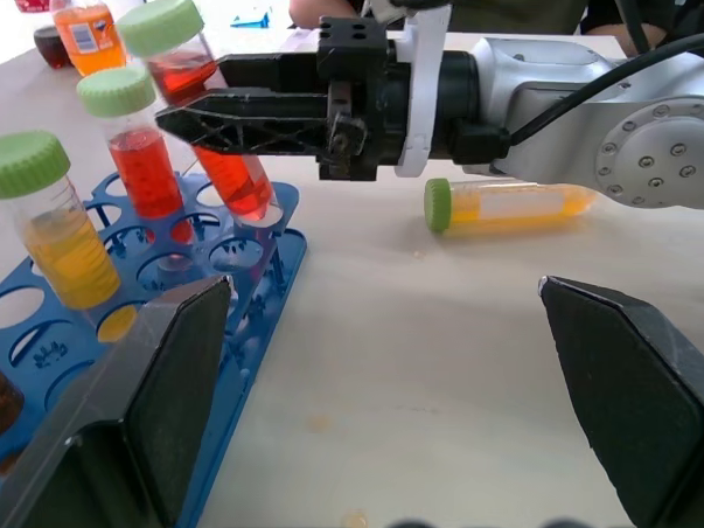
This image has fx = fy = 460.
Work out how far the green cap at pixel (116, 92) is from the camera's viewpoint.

215 mm

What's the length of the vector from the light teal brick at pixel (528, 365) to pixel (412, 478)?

I don't see any light teal brick in this image.

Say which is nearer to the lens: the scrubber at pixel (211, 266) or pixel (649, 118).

The camera can't see the scrubber from here.

